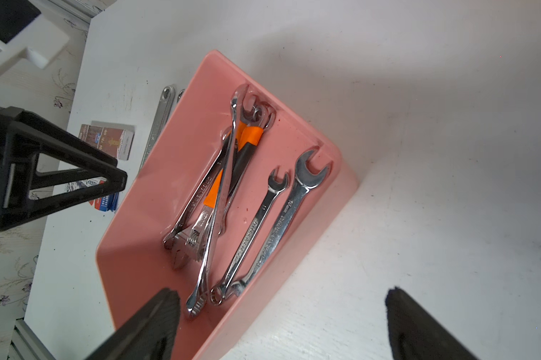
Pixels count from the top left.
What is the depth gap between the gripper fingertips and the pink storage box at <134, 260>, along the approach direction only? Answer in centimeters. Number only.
13.6

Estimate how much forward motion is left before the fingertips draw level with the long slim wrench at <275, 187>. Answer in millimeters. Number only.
145

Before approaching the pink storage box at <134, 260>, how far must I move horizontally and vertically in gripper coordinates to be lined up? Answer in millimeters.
left 160, then down 125

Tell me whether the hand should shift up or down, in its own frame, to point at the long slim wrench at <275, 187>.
down

